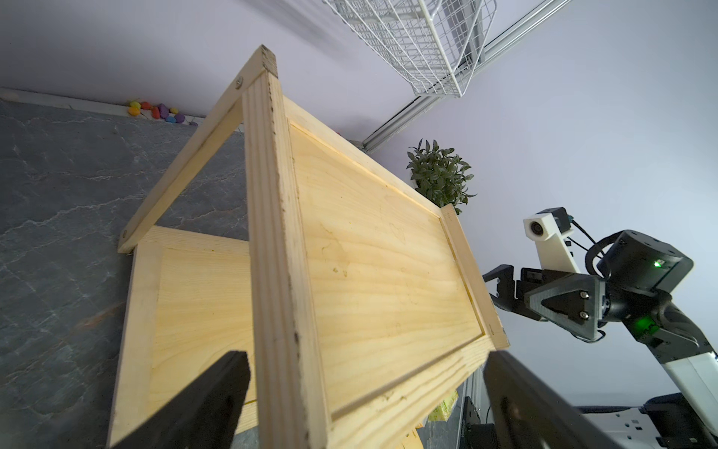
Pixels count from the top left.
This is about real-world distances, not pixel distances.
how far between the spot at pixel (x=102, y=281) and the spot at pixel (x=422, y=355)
10.6 in.
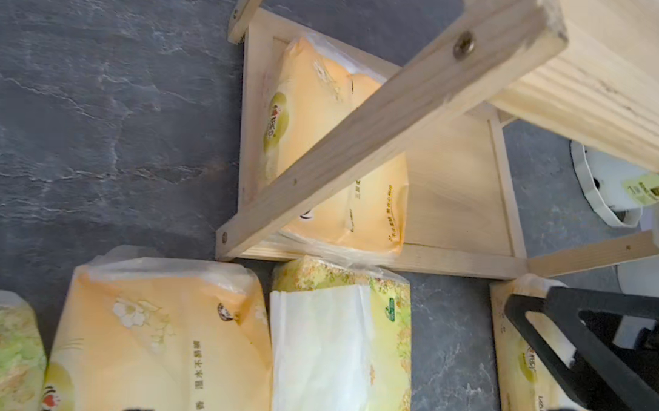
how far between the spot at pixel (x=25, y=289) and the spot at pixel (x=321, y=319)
6.1 in.
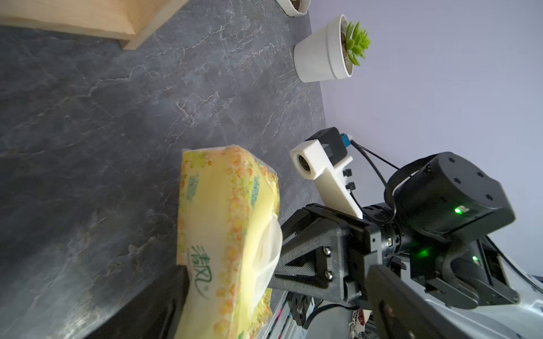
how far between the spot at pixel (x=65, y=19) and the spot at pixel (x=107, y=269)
5.3 in.
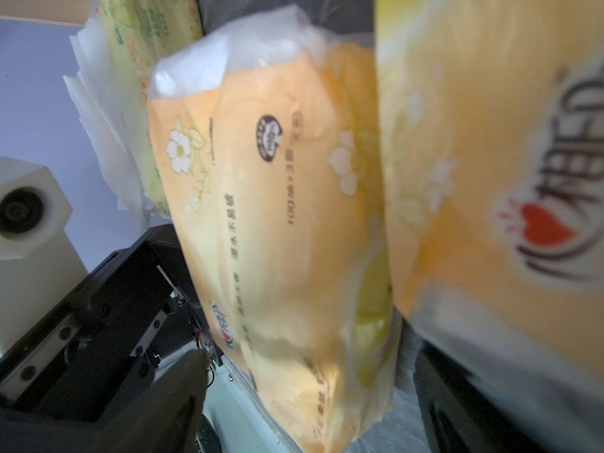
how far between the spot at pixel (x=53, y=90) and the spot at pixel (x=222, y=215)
26.3 in.
